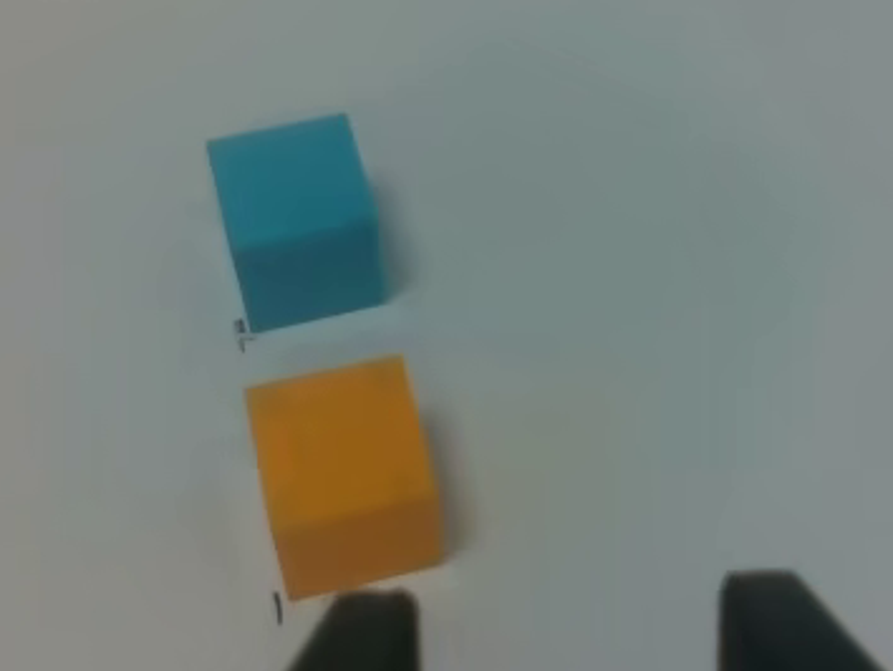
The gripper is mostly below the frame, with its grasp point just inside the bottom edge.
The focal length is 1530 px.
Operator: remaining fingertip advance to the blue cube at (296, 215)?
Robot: 0.293 metres
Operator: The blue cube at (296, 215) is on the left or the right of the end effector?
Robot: left
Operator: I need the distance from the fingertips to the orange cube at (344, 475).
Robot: 0.252 metres
